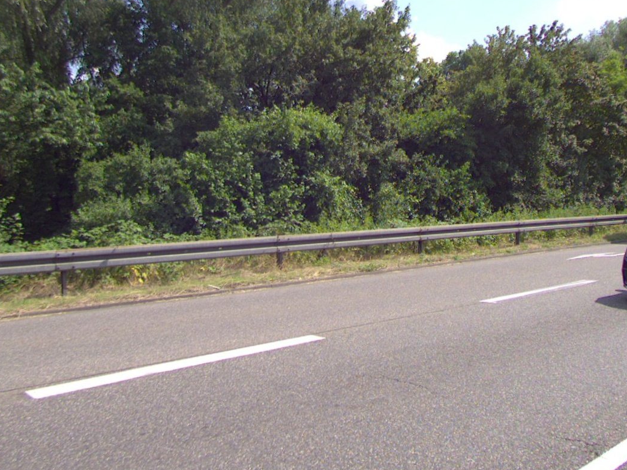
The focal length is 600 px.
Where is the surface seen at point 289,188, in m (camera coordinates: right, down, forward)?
(-0.64, -1.19, 15.90)

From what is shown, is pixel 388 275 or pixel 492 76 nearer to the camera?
pixel 388 275

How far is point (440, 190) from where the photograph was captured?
62.3 ft

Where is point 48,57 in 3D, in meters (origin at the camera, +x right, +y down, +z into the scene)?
(-11.18, -7.21, 24.30)

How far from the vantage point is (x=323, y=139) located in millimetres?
16890

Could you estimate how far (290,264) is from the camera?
1151 cm

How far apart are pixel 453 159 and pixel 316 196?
644 cm

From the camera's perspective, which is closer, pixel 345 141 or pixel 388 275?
pixel 388 275

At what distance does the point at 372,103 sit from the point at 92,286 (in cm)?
1367

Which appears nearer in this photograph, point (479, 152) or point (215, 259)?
point (215, 259)

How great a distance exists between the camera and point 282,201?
15.8m

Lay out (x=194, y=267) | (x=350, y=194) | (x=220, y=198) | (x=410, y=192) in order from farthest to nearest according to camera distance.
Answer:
(x=410, y=192)
(x=350, y=194)
(x=220, y=198)
(x=194, y=267)

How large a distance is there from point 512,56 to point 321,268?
17.8 metres

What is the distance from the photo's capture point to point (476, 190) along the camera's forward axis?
2002 centimetres

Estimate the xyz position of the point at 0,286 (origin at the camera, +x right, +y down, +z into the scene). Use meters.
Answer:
(-4.82, 0.77, 9.13)

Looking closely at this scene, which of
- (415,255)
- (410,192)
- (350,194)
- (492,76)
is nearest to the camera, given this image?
(415,255)

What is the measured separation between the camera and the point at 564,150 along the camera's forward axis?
25.8 m

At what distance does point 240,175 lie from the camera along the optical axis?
50.8ft

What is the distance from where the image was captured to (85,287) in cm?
976

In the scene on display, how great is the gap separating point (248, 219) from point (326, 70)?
7947 mm

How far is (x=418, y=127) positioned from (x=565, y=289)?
13.5 m

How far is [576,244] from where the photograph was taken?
1695cm

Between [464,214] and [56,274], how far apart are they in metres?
11.3
